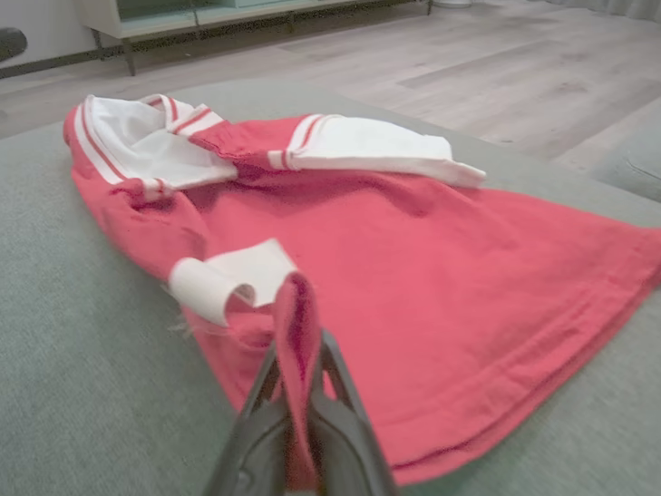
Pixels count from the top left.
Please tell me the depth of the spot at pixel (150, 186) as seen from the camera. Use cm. approx. 27.8 centimeters
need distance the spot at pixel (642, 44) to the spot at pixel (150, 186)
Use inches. approx. 117.5 inches
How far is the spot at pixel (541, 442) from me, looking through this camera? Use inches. approx. 6.8 inches
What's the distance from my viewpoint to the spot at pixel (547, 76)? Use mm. approx. 1953 millimeters
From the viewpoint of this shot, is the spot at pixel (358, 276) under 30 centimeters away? yes
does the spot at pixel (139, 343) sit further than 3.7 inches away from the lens yes
